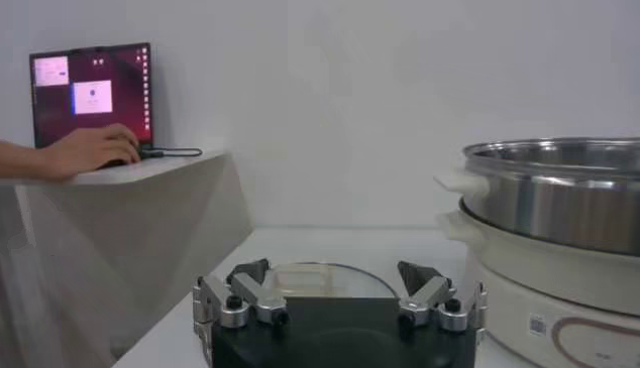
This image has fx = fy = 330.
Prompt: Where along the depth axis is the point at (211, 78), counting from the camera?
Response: About 0.831 m

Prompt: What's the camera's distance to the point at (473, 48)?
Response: About 0.683 m

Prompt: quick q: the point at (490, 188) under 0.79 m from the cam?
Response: Yes

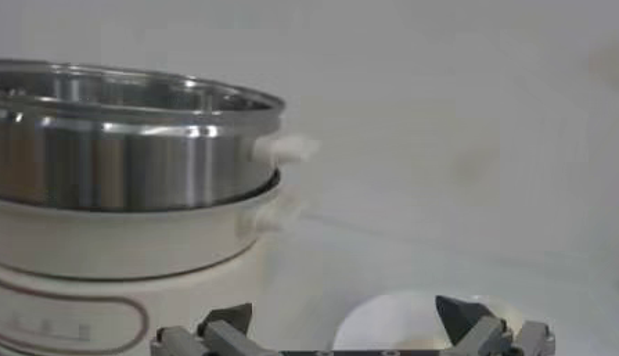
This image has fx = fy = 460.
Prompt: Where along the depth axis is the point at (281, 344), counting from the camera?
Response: About 0.445 m

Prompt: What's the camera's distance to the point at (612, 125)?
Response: About 0.617 m

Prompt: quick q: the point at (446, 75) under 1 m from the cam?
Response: Yes

